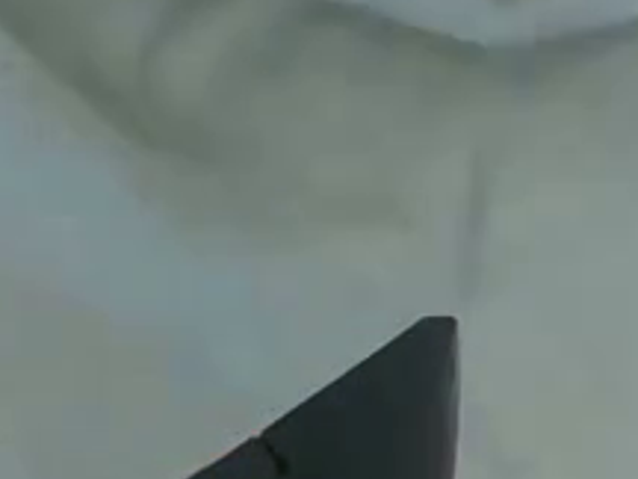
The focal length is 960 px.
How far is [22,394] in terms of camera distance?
23.6 cm

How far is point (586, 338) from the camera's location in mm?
253

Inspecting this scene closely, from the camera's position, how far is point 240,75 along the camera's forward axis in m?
0.257

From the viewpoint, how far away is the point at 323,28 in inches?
10.33

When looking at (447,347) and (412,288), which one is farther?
(412,288)

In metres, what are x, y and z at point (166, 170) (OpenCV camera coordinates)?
(-0.036, -0.017, 0.250)

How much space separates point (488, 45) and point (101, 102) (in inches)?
4.07

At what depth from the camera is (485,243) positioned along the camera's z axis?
0.836 feet

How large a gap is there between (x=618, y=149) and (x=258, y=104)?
10.2 cm

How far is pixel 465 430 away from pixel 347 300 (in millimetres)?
45

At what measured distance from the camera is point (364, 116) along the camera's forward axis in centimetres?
25.9

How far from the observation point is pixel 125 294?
243 mm

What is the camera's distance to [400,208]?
25.4 centimetres

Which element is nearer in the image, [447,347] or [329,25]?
[447,347]

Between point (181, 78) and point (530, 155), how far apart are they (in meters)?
0.094

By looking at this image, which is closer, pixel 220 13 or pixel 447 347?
pixel 447 347

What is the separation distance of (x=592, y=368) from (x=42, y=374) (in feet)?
0.442

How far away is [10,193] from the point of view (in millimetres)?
244

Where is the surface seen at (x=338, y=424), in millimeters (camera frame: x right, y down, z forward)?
(2, 15, 78)

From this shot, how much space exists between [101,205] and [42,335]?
0.107 ft

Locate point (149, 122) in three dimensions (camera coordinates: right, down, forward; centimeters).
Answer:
(-4.0, -2.9, 25.2)
